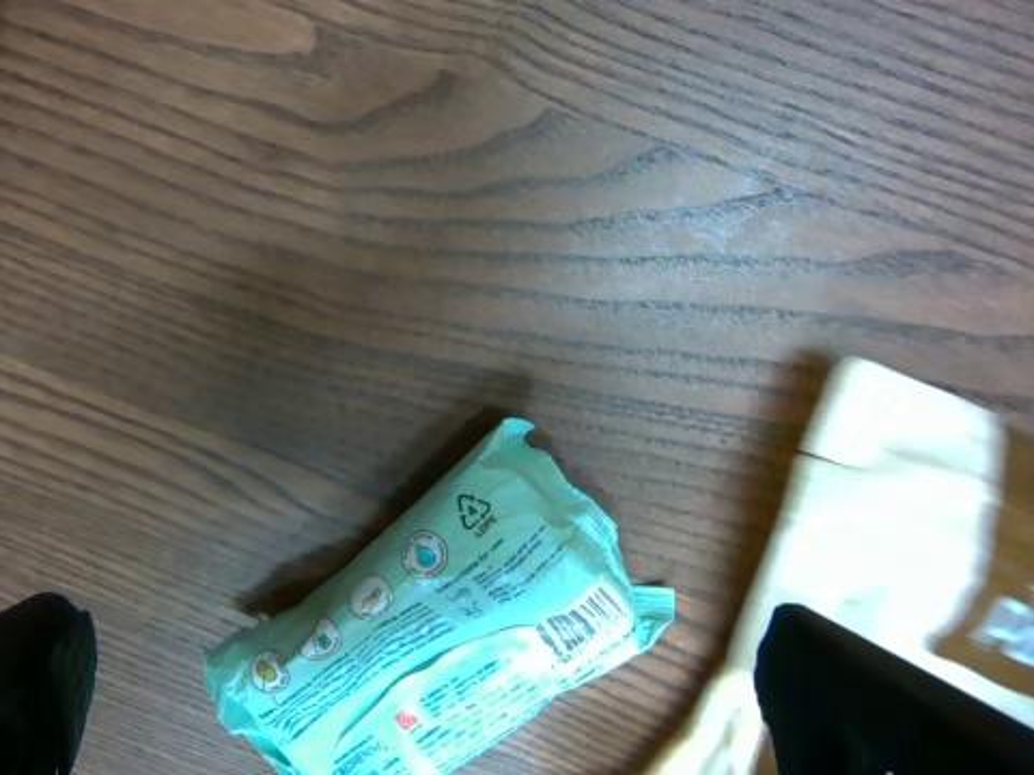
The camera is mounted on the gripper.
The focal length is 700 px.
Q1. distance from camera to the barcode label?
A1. 19.7 cm.

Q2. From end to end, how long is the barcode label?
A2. 2.4 cm.

